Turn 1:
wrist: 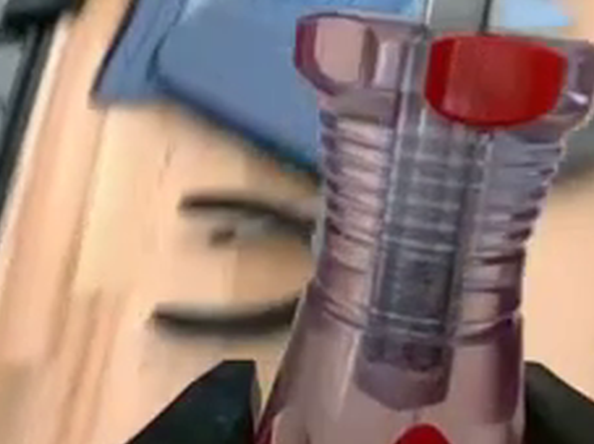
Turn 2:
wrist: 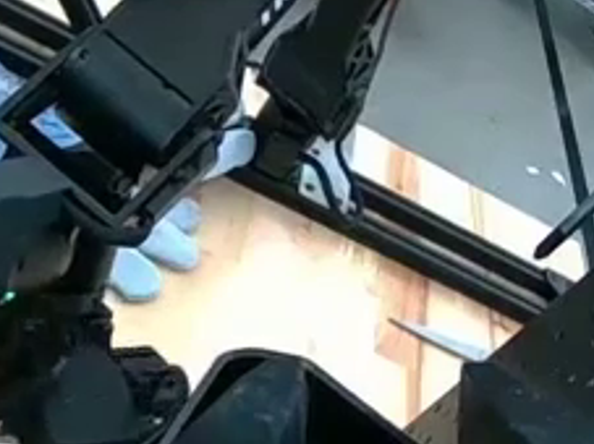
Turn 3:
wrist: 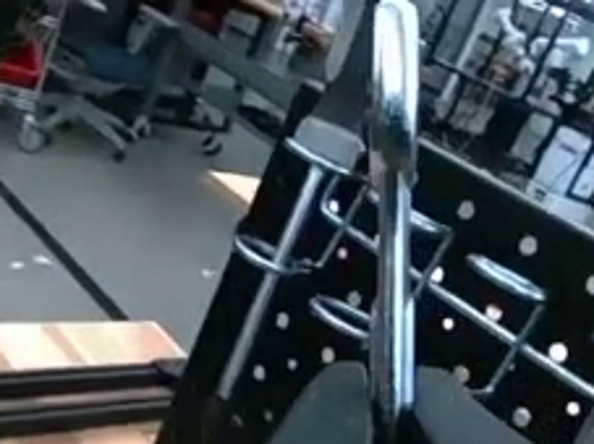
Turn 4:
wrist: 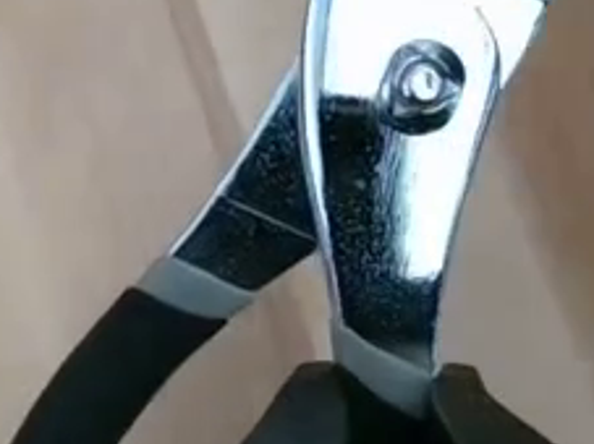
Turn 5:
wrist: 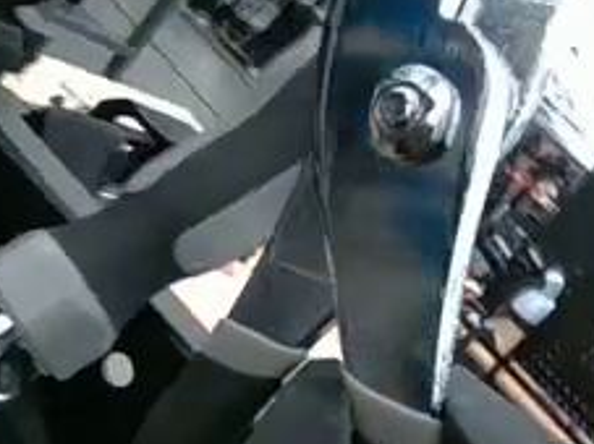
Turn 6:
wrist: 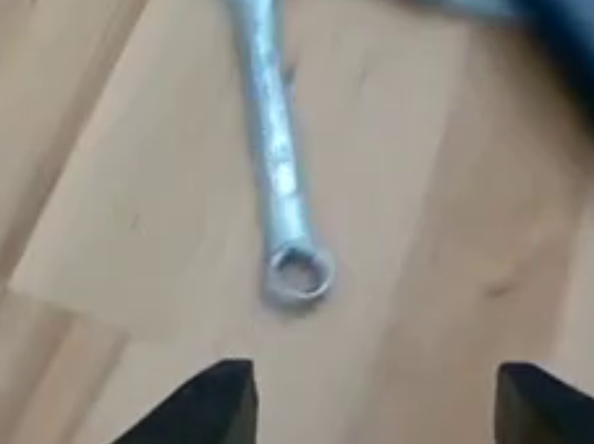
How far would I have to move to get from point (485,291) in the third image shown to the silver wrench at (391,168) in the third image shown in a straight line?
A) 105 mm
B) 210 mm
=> B
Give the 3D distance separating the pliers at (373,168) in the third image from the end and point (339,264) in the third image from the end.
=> 12 mm.
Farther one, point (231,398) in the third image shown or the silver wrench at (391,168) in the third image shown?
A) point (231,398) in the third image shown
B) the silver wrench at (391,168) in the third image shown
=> A
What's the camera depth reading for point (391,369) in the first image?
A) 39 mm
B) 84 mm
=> B
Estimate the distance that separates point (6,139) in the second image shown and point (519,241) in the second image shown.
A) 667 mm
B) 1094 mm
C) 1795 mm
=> A
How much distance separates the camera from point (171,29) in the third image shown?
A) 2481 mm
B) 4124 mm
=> B
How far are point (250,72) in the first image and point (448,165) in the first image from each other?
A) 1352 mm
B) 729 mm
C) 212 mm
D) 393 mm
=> D
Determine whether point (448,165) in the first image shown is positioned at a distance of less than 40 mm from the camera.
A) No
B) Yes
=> A
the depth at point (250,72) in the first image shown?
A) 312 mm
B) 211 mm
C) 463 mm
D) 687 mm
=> C
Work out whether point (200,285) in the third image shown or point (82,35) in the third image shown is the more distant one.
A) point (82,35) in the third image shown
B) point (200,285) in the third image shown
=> A
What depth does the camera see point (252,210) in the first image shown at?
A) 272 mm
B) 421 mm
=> B
